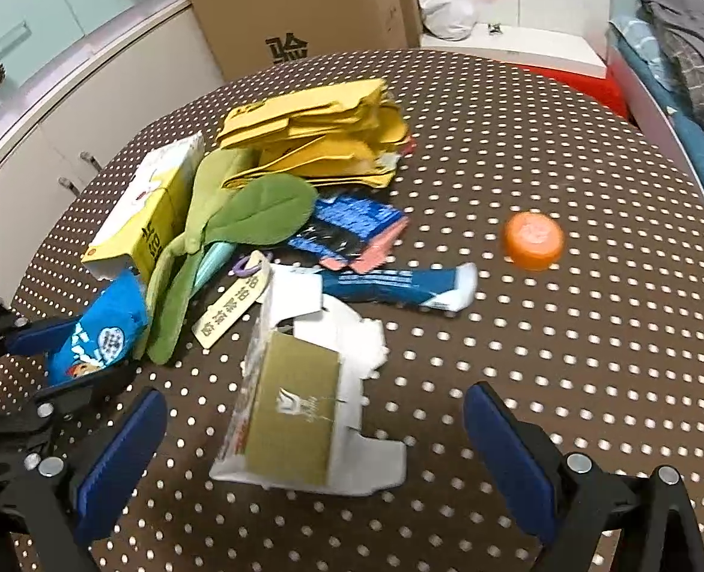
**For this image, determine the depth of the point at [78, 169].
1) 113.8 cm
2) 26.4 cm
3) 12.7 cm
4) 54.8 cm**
4) 54.8 cm

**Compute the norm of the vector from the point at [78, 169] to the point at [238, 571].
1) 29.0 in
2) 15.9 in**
1) 29.0 in

